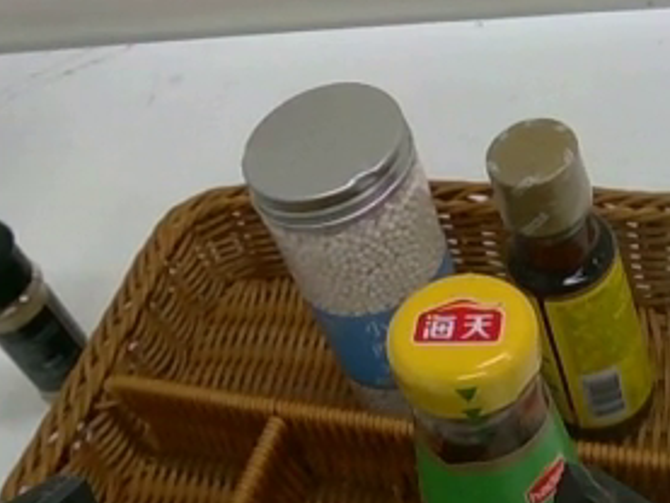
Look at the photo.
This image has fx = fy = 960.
Quick one: depth of pixel (443,494) (inches)? Answer in JSON.
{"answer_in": 8.9}
Given pixel (139,291) and pixel (189,30), return the one closer to the camera. Answer in JSON.
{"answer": "pixel (139,291)"}
Need to know the nearer one: pixel (52,383) or pixel (451,453). Answer in JSON.
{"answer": "pixel (451,453)"}
Estimate the distance from the camera to pixel (95,10). I need it in inches. Answer in JSON.
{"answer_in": 31.2}
Let me know the depth of pixel (441,153). I need it in inches. Answer in JSON.
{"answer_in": 21.8}
If you measured straight from pixel (95,10) to pixel (189,30) with a ruler, what would you get (inches)? Answer in JSON.
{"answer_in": 3.2}
